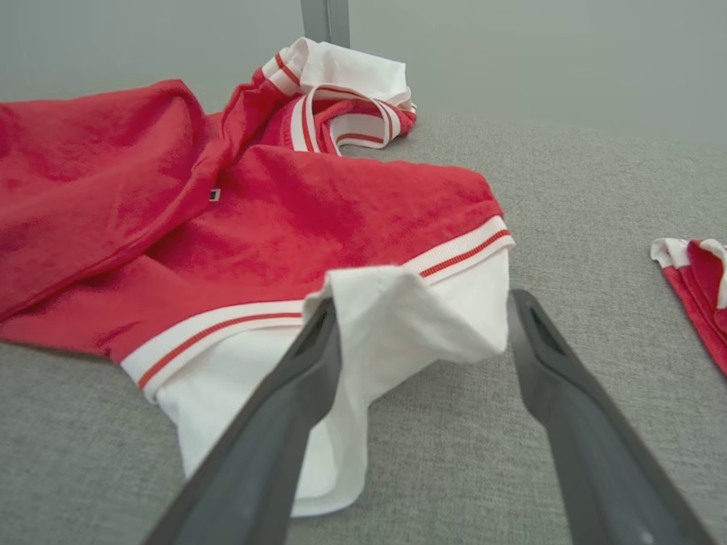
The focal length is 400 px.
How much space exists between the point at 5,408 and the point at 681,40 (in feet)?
2.48

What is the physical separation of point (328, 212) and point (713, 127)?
68.5 centimetres

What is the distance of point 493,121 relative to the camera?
1.065 feet

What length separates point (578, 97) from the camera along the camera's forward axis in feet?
1.87

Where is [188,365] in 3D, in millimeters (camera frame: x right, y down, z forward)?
(-62, 34, 149)

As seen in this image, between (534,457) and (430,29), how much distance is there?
0.62 metres

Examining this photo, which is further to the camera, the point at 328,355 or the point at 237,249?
the point at 237,249

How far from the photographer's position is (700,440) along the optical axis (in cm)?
13.3

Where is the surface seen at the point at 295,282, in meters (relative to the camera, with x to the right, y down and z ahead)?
(-0.029, 0.004, 0.180)

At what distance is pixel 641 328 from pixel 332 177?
0.16m

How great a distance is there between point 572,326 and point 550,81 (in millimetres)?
546

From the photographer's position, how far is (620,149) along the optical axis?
0.966 feet

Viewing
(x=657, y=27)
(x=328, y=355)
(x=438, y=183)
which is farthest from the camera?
(x=657, y=27)

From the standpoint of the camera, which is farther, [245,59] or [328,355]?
[245,59]

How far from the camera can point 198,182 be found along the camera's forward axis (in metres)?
0.20

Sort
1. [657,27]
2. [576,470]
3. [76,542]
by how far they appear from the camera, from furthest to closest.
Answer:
[657,27]
[76,542]
[576,470]

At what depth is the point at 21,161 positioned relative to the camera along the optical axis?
0.748 feet

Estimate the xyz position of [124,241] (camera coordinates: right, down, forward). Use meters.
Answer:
(-0.102, -0.014, 0.181)

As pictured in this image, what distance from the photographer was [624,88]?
543mm

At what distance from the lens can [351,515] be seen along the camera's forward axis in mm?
127

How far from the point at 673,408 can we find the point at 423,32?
23.91 inches

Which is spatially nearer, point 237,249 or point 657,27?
point 237,249

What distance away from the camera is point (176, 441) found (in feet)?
0.48
